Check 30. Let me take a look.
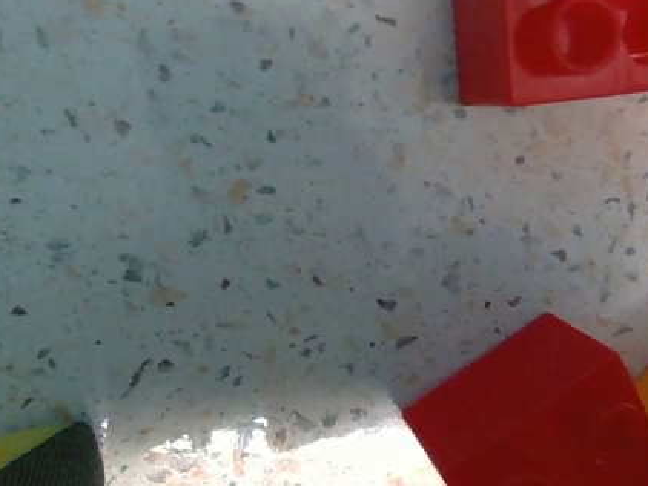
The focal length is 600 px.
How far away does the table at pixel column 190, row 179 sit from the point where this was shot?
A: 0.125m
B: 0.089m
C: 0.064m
B
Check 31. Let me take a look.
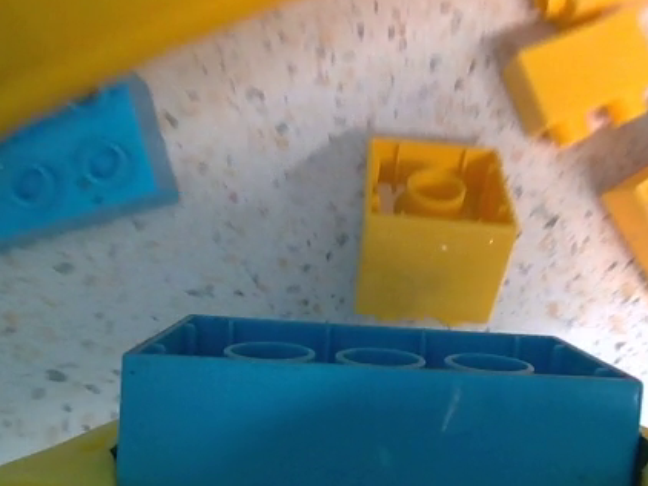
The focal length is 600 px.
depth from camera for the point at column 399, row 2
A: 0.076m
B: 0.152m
B
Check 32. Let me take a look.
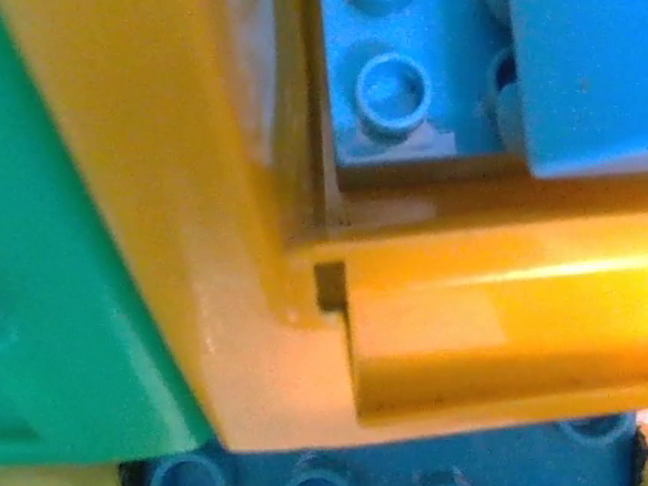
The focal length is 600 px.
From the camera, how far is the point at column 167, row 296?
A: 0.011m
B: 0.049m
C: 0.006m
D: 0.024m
B
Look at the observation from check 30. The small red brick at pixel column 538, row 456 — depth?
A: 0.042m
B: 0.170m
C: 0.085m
C
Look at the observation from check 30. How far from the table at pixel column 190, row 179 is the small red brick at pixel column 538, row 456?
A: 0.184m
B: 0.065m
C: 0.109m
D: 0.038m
B
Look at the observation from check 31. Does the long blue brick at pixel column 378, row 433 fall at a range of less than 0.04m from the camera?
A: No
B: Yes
A
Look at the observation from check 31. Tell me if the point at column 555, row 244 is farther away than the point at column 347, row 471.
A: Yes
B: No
A
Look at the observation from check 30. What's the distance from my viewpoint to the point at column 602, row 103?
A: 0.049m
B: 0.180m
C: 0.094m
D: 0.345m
C
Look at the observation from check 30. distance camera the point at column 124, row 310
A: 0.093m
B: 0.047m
A
